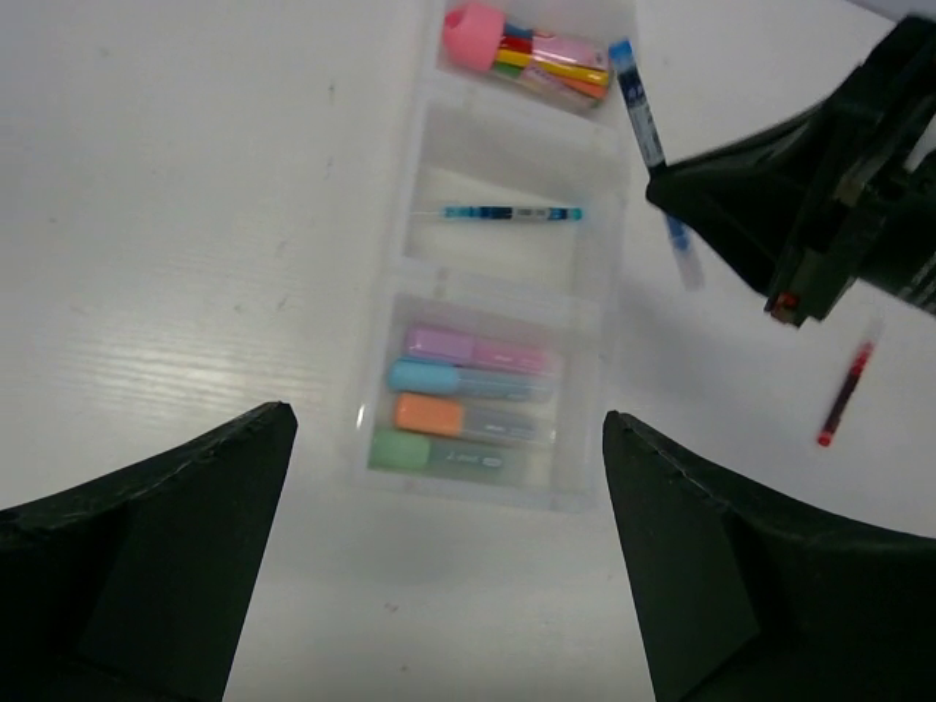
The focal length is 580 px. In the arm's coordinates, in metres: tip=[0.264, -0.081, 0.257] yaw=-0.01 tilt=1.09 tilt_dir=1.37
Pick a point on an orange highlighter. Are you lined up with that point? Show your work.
Orange highlighter: pixel (427, 416)
Going straight down, the gripper lands at: (352, 438)
Offset right in the picture ≈ 0.056 m
Offset up in the picture ≈ 0.018 m
Picture right, in the arm's axes = (cos(yaw), sin(yaw)) = (cos(-0.01), sin(-0.01)) = (1.000, -0.010)
Picture up, in the arm's axes = (-sin(yaw), cos(yaw)) = (0.010, 1.000)
Move = offset right × picture right + offset up × picture up = 0.056 × (1.000, -0.010) + 0.018 × (0.010, 1.000) = (0.056, 0.017) m
New position = tip + move = (0.264, -0.081) + (0.056, 0.017) = (0.320, -0.064) m
Distance to move = √(0.056² + 0.017²) = 0.059 m
Lined up (within 0.02 m)? 0.059 ≥ 0.02, so no
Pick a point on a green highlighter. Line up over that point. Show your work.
Green highlighter: pixel (395, 449)
Going straight down, the gripper lands at: (352, 438)
Offset right in the picture ≈ 0.035 m
Offset up in the picture ≈ -0.005 m
Picture right, in the arm's axes = (cos(yaw), sin(yaw)) = (cos(-0.01), sin(-0.01)) = (1.000, -0.010)
Picture up, in the arm's axes = (-sin(yaw), cos(yaw)) = (0.010, 1.000)
Move = offset right × picture right + offset up × picture up = 0.035 × (1.000, -0.010) + (-0.005) × (0.010, 1.000) = (0.035, -0.005) m
New position = tip + move = (0.264, -0.081) + (0.035, -0.005) = (0.299, -0.086) m
Distance to move = √(0.035² + (-0.005)²) = 0.035 m
Already lined up (within 0.02 m)? 0.035 ≥ 0.02, so no
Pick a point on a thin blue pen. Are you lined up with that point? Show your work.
Thin blue pen: pixel (622, 51)
Going straight down, the gripper lands at: (352, 438)
Offset right in the picture ≈ 0.090 m
Offset up in the picture ≈ 0.162 m
Picture right, in the arm's axes = (cos(yaw), sin(yaw)) = (cos(-0.01), sin(-0.01)) = (1.000, -0.010)
Picture up, in the arm's axes = (-sin(yaw), cos(yaw)) = (0.010, 1.000)
Move = offset right × picture right + offset up × picture up = 0.090 × (1.000, -0.010) + 0.162 × (0.010, 1.000) = (0.092, 0.161) m
New position = tip + move = (0.264, -0.081) + (0.092, 0.161) = (0.356, 0.080) m
Distance to move = √(0.092² + 0.161²) = 0.185 m
Lined up (within 0.02 m)? 0.185 ≥ 0.02, so no
